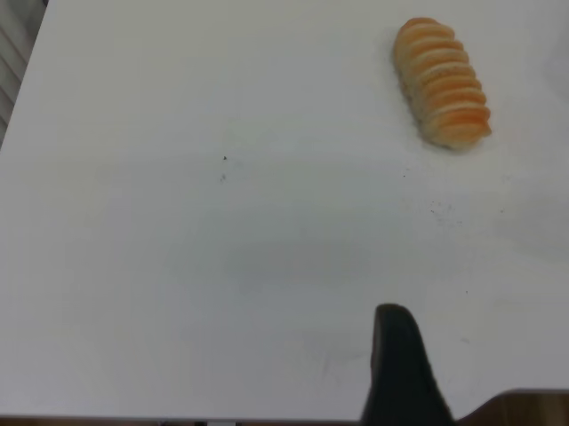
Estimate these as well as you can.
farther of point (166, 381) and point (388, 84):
point (388, 84)
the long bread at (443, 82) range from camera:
488 millimeters
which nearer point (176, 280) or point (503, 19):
point (176, 280)
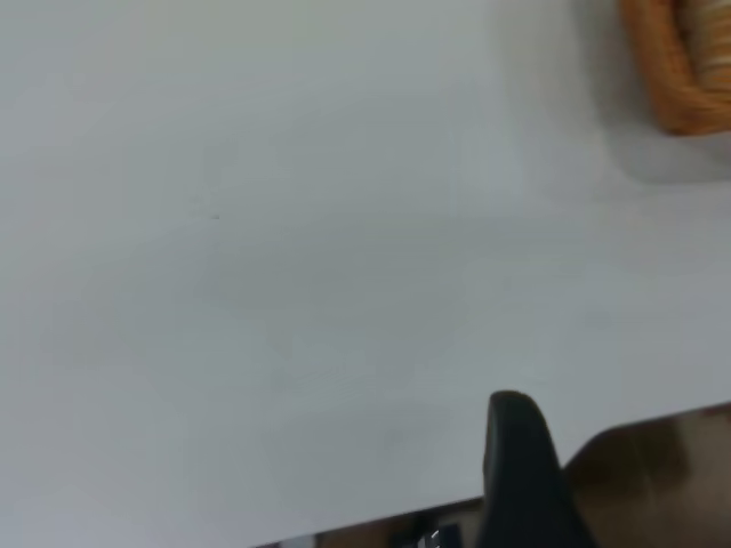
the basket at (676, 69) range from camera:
420 millimeters
